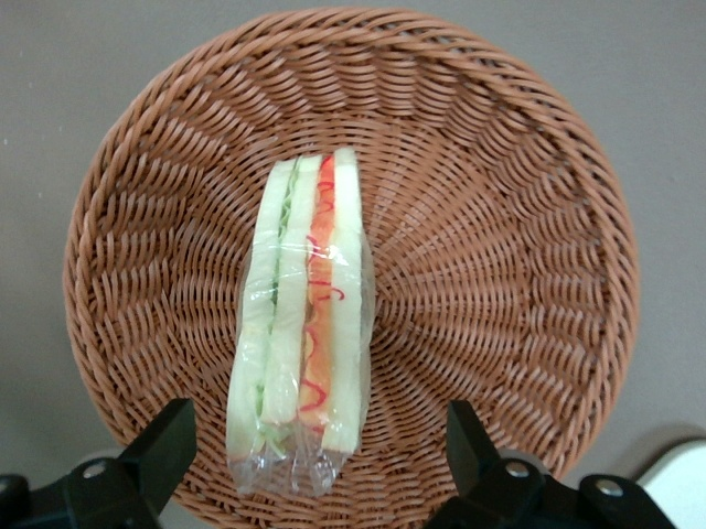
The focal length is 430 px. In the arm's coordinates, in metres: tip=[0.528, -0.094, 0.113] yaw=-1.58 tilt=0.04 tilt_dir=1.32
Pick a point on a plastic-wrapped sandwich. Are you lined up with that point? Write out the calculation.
Plastic-wrapped sandwich: pixel (303, 332)
Spot straight below the gripper: (324, 407)
Error right in the picture ≈ -0.008 m
Error up in the picture ≈ 0.027 m
Picture right, in the arm's axes = (cos(yaw), sin(yaw)) = (cos(-1.58), sin(-1.58)) = (-0.009, -1.000)
Picture up, in the arm's axes = (-sin(yaw), cos(yaw)) = (1.000, -0.009)
Move = error right * picture right + error up * picture up = -0.008 * (-0.009, -1.000) + 0.027 * (1.000, -0.009) = (0.027, 0.008) m
Target = tip + move = (0.528, -0.094) + (0.027, 0.008) = (0.555, -0.086) m
Distance to move = sqrt(0.027^2 + 0.008^2) = 0.028 m
Lined up (within 0.02 m)? 0.028 >= 0.02, so no
